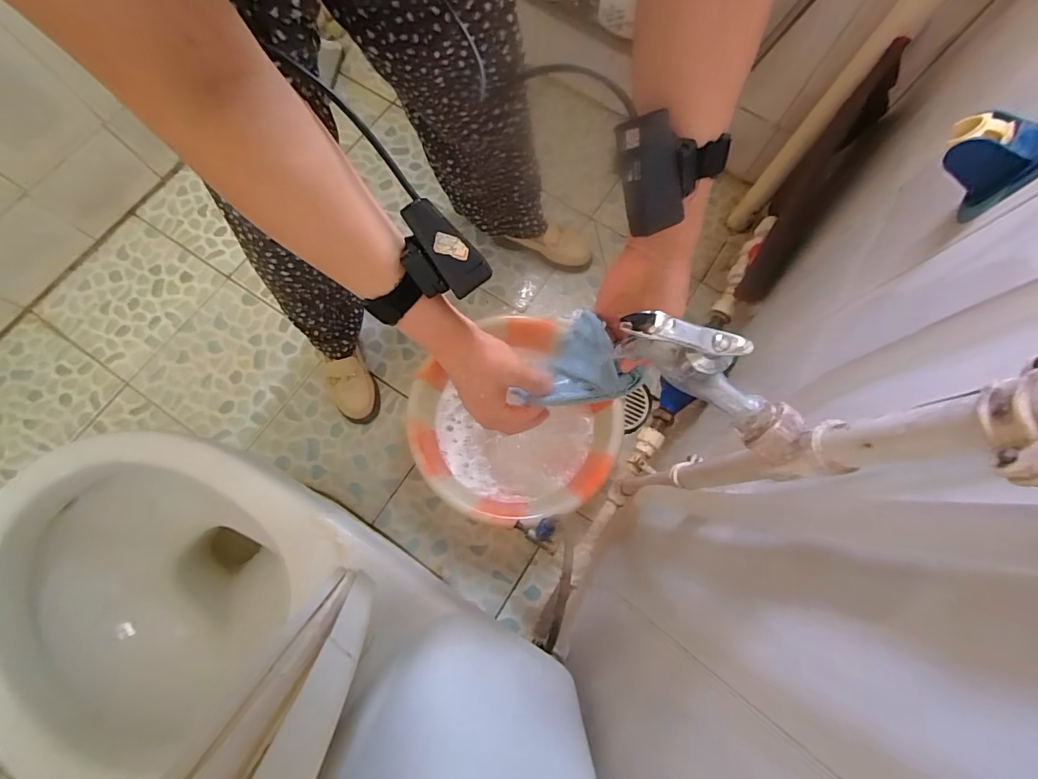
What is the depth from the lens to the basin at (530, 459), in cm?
86.5
